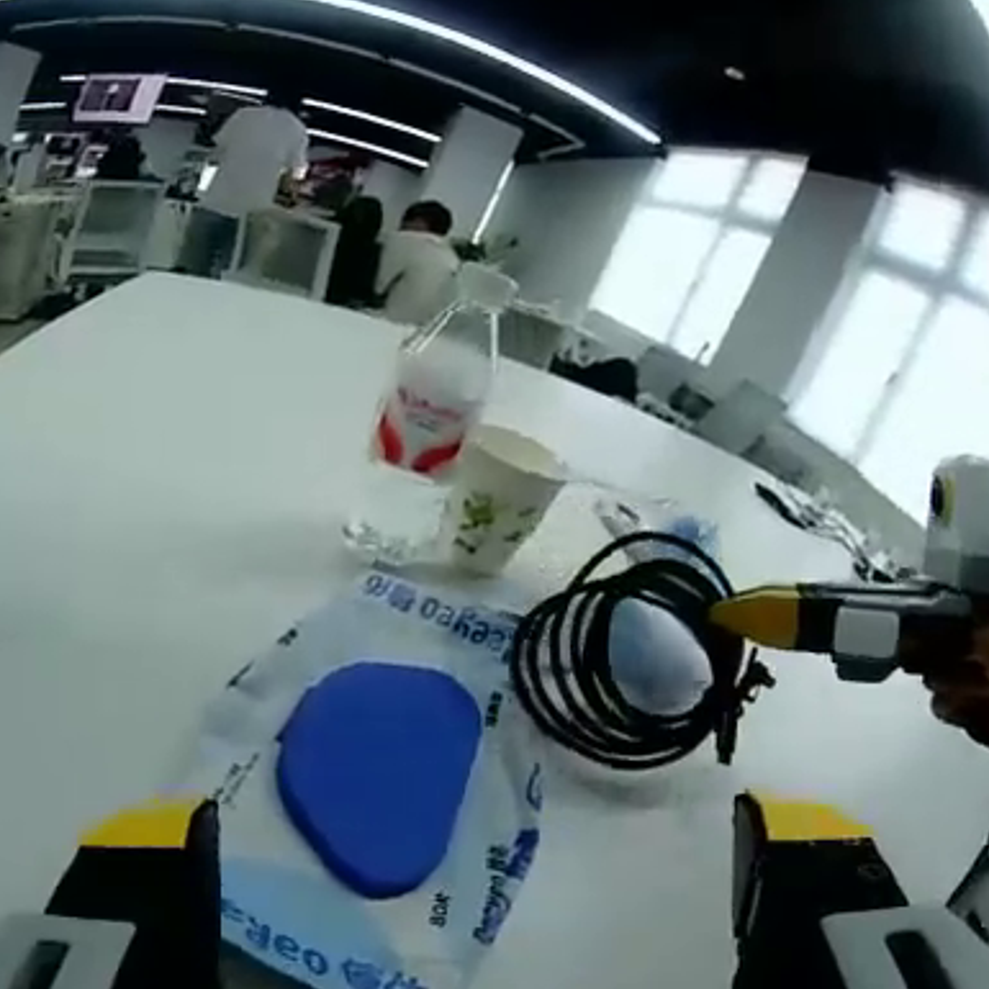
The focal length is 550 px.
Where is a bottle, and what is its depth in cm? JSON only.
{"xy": [437, 391], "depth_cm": 26.2}
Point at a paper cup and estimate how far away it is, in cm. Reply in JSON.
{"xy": [504, 481], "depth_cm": 31.1}
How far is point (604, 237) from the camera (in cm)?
406.3
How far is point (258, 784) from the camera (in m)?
0.17
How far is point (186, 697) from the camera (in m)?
0.20
